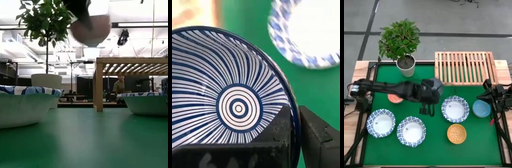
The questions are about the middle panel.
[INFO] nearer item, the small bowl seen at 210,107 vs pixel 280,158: pixel 280,158
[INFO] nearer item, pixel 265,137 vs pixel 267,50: pixel 265,137
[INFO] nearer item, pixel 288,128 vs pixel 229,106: pixel 288,128
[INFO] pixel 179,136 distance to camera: 15.6 centimeters
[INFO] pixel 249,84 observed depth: 14.0 centimeters
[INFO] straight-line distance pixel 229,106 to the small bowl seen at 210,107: 2.2 centimeters
